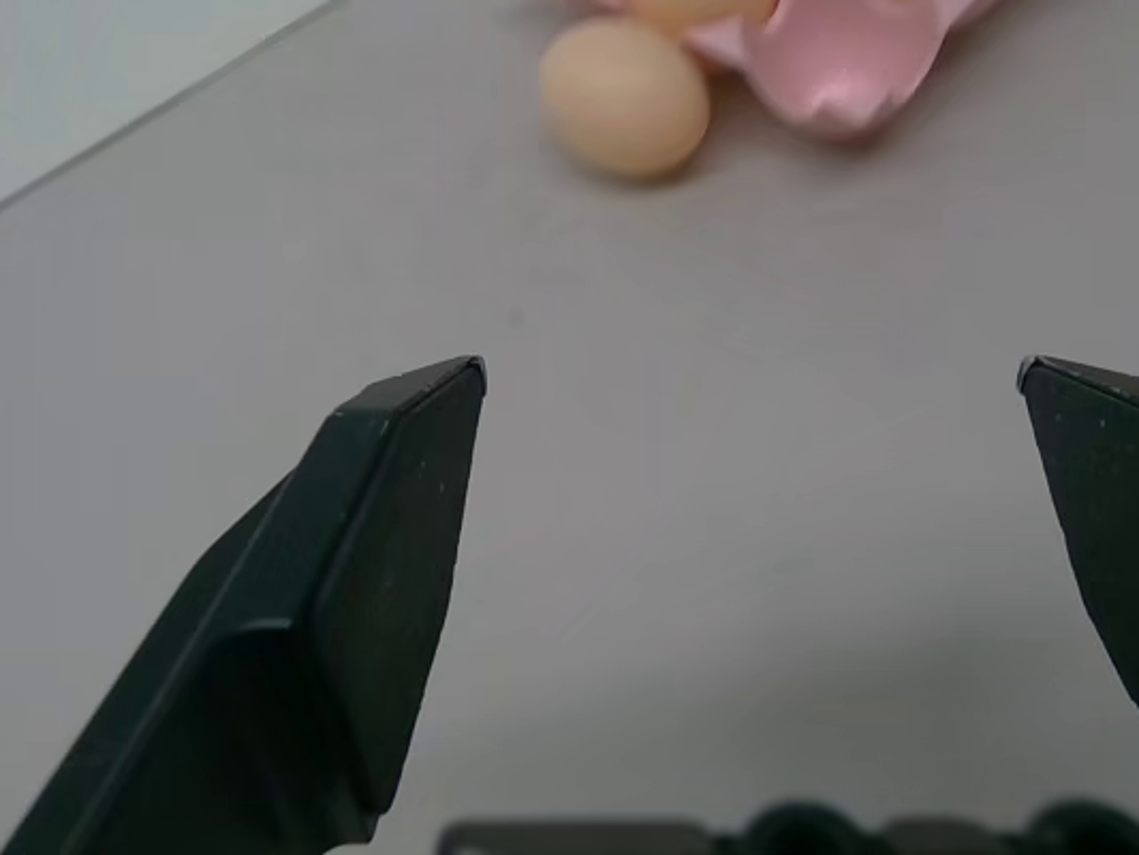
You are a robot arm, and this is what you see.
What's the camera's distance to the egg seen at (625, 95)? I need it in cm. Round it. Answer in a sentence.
From where the picture was taken, the egg seen at (625, 95) is about 21 cm away.
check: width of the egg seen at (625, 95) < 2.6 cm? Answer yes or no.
no
